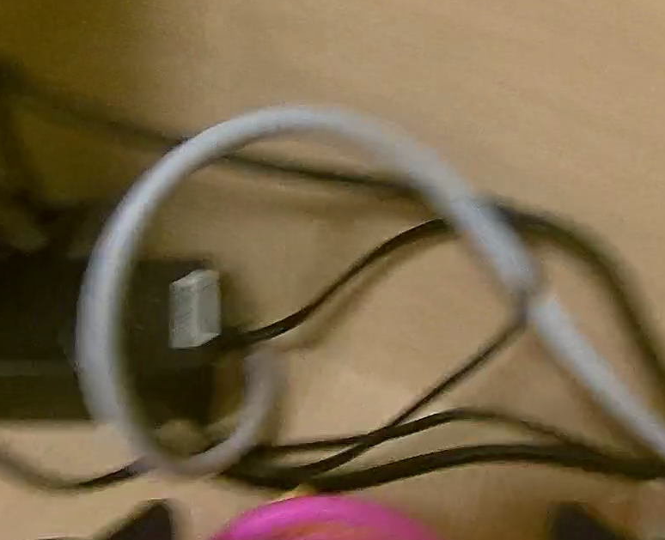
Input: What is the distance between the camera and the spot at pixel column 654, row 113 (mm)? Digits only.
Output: 143
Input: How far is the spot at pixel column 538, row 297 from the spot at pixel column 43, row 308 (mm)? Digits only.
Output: 153
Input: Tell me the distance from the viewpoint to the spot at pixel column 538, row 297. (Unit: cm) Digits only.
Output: 17.3
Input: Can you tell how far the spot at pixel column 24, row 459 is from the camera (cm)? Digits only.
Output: 18.6
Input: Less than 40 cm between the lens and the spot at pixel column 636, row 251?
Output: Yep
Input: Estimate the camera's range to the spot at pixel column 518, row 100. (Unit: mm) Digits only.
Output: 157
